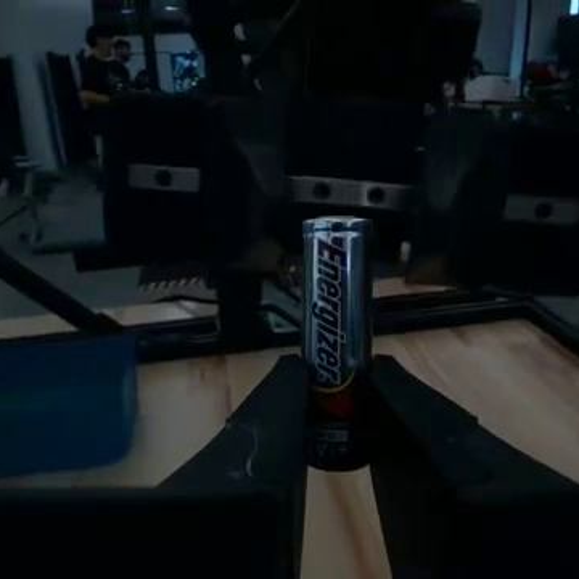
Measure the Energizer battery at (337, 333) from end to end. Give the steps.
Real size ≈ 4.9 cm
Edge pixels: (337, 217), (337, 470)
Size in pixels = 470 − 217 = 253 px
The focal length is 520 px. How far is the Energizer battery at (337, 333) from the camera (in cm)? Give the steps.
Depth = focal length × real size / size in pixels = 520 × 4.9 / 253 = 10.1 cm
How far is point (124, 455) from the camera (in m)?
0.47
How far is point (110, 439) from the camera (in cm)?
45.6
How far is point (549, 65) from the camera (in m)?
4.31
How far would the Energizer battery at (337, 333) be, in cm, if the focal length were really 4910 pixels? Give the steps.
Depth = focal length × real size / size in pixels = 4910 × 4.9 / 253 = 95.1 cm
